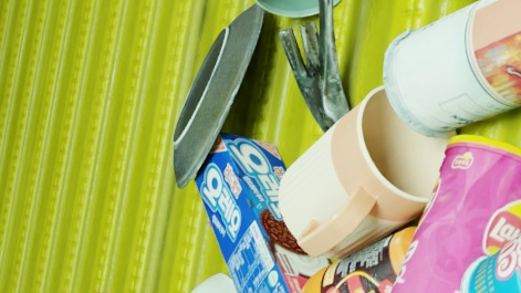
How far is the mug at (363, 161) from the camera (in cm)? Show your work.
Edge pixels: (310, 256), (435, 137)
Real size ≈ 11.3 cm
Apparent size = sqrt((435 - 310)^2 + (256 - 137)^2) = 173 px
Focal length ≈ 1020 px
Depth = focal length * real size / apparent size = 1020 * 11.3 / 173 = 66.6 cm
